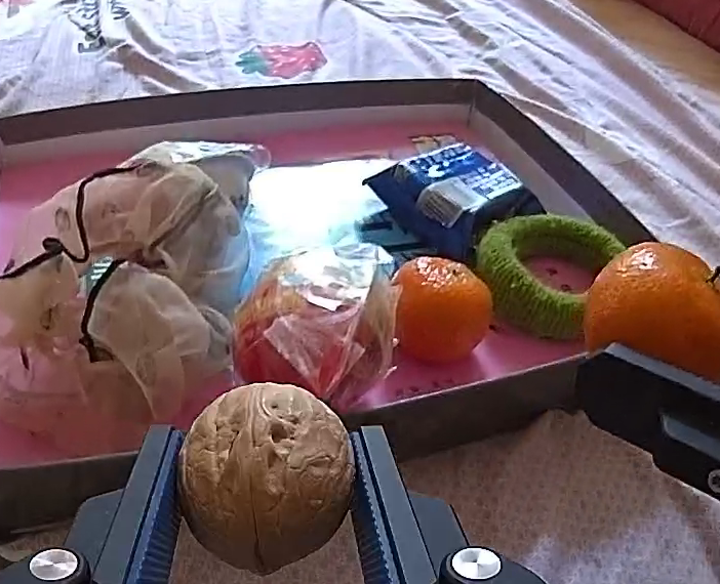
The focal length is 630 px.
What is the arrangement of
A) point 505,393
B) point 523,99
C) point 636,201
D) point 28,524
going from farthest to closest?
1. point 523,99
2. point 636,201
3. point 505,393
4. point 28,524

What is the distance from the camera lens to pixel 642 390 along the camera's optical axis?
0.379 feet

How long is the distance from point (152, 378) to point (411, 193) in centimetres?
16.2

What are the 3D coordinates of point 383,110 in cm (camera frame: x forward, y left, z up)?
(38.0, -1.6, 11.2)

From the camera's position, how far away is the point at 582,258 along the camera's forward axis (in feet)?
0.973

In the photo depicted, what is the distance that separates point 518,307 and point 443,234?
53 millimetres

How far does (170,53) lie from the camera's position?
42.1 centimetres

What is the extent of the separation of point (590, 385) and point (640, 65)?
480 mm

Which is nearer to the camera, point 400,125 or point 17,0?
point 400,125

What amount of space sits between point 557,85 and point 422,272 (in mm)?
318

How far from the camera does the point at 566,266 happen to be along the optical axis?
29.9 centimetres

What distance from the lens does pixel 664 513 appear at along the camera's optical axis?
0.207 metres

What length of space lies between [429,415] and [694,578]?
0.394 feet

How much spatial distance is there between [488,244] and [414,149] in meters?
0.117

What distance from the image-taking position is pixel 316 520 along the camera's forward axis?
99 mm

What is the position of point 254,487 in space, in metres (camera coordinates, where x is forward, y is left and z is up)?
(0.096, 0.016, -0.031)

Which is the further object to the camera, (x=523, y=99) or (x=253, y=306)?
(x=523, y=99)

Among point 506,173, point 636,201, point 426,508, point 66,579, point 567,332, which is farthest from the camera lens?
point 636,201

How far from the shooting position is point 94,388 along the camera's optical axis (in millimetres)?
184

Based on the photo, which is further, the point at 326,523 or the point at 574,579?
the point at 574,579

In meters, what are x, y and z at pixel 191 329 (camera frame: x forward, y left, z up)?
(0.186, 0.051, -0.011)

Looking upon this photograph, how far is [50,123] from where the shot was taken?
306 millimetres

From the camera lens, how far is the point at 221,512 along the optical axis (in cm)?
9.7
